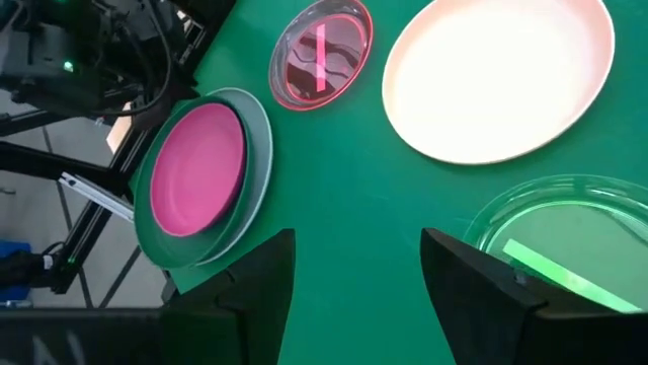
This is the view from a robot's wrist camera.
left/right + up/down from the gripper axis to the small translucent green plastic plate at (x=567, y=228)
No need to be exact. right: 171 millimetres / down: 61 millimetres
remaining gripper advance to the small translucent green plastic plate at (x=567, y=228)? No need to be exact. 122 millimetres
